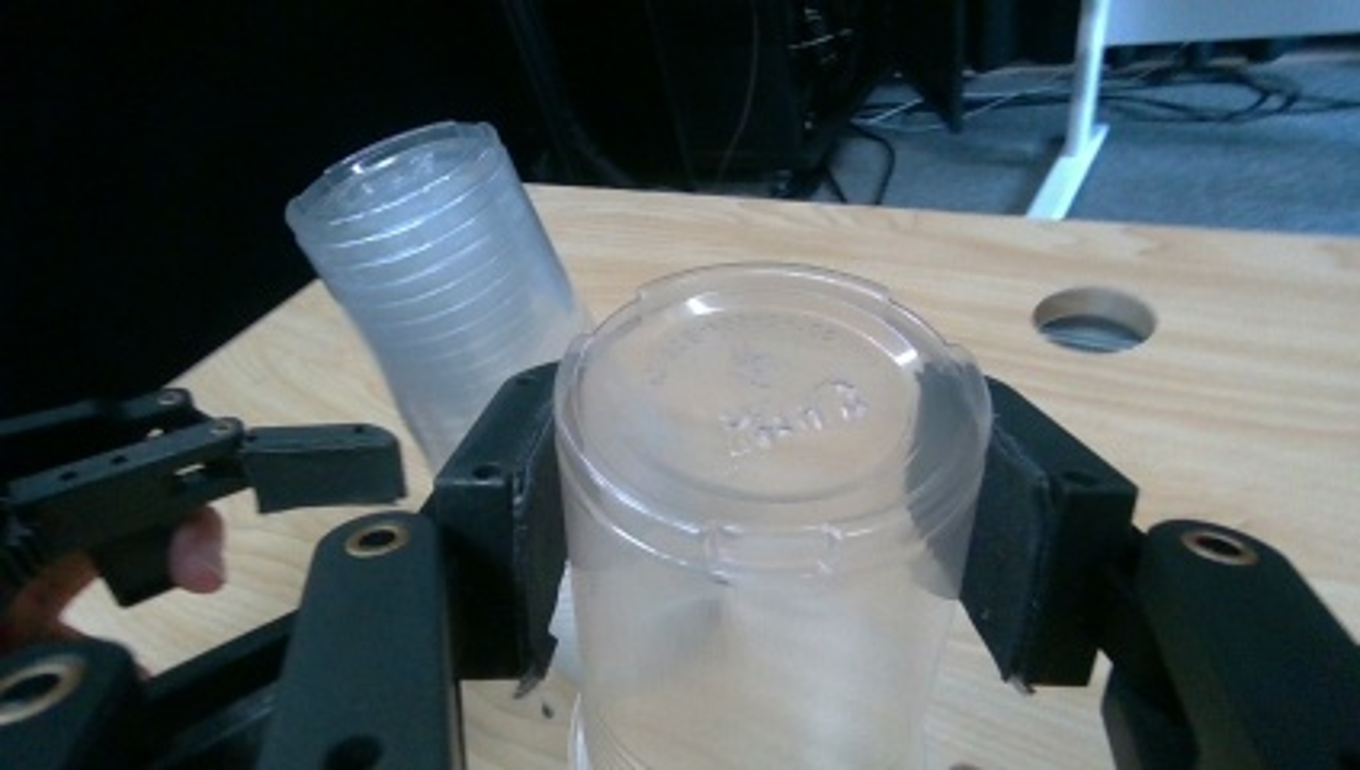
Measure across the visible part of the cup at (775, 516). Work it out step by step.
Actual span ≈ 4.5 cm
Edges: (566, 516), (970, 516)
Span in the image = 970 - 566 = 404 px
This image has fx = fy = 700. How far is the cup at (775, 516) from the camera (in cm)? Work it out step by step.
Distance from the camera = focal length * actual span / span in the image = 700 * 4.5 / 404 = 7.8 cm
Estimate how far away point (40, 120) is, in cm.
89.4
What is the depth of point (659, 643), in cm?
7.7
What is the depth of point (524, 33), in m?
1.40
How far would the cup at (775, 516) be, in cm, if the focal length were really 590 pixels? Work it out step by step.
Distance from the camera = focal length * actual span / span in the image = 590 * 4.5 / 404 = 6.6 cm
